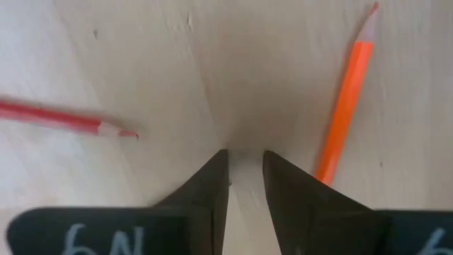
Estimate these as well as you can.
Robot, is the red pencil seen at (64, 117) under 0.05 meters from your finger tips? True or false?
False
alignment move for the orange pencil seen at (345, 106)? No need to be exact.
Depth aside, aligning with the orange pencil seen at (345, 106) needs a move of 0.04 meters right and 0.03 meters up.
